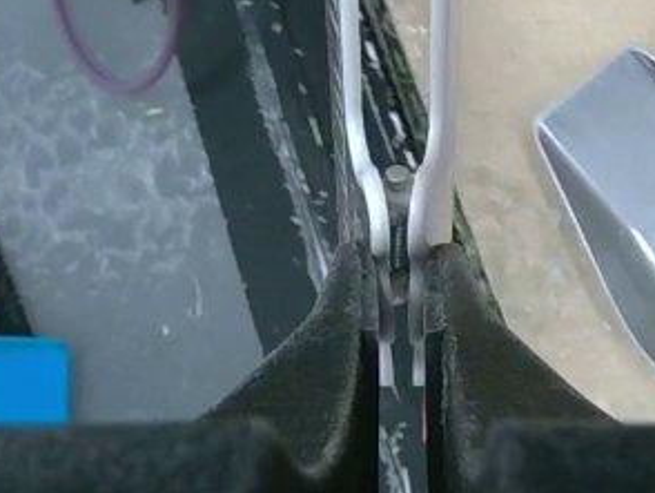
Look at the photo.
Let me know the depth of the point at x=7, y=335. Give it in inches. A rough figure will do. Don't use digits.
Twenty inches
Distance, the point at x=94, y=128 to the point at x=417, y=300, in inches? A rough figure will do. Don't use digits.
Seventeen inches
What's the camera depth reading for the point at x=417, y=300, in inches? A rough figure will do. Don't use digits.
Five inches
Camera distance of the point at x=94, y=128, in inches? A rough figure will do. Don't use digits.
Twenty inches
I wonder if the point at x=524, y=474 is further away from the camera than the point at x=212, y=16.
No
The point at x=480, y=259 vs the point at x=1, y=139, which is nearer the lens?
The point at x=480, y=259
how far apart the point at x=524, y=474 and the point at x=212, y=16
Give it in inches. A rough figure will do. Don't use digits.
Eighteen inches
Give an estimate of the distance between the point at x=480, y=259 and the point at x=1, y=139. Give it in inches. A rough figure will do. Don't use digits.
Thirteen inches
